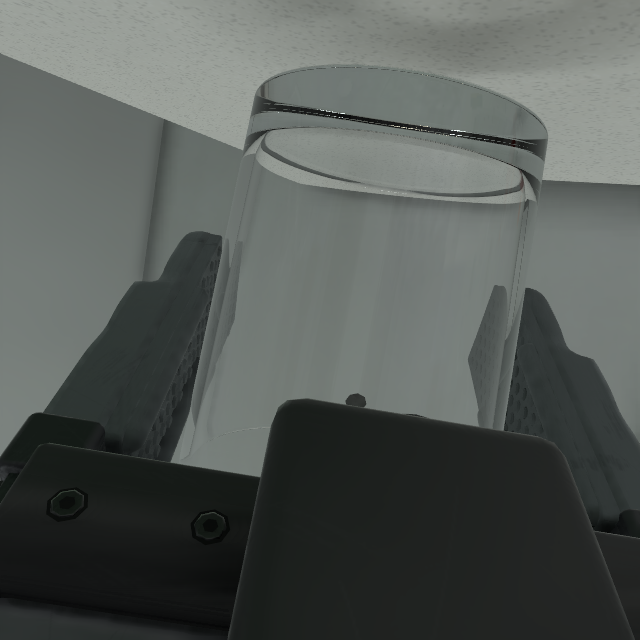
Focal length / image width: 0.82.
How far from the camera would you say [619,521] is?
0.295 feet

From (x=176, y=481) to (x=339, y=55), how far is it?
8.10 inches

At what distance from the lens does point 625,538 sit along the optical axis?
0.075 meters

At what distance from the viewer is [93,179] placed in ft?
1.991

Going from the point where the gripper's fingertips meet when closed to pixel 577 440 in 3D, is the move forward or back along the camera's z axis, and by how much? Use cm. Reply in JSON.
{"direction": "back", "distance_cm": 5.4}

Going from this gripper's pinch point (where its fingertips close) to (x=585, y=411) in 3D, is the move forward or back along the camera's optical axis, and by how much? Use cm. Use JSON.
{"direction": "back", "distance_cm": 4.8}

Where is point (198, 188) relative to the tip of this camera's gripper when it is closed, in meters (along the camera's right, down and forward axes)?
(-0.155, -0.150, 0.474)

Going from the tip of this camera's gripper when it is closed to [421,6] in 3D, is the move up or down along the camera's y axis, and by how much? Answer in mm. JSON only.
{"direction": "up", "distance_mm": 96}

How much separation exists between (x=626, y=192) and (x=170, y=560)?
42.1cm

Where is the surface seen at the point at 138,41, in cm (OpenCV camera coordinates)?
(-8.5, -13.0, 24.9)

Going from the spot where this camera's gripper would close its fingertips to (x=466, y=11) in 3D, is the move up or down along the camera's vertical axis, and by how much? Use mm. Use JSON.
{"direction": "up", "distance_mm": 93}

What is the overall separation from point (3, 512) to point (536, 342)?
0.113 metres

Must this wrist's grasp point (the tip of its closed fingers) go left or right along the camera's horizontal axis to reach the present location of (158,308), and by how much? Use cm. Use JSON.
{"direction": "left", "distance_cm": 4.6}

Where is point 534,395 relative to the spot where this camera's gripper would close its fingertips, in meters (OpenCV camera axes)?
(0.036, 0.022, -0.041)

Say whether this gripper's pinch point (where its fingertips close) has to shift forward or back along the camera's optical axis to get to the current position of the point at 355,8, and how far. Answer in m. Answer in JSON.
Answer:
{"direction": "forward", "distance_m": 0.024}

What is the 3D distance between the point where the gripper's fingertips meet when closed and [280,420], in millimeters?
106

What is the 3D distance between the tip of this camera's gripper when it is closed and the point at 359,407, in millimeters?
102

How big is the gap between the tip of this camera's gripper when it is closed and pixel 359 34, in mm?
111

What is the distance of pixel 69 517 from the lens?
64 mm

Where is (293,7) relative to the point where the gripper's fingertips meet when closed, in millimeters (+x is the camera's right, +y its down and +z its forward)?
(-21, -105, 31)
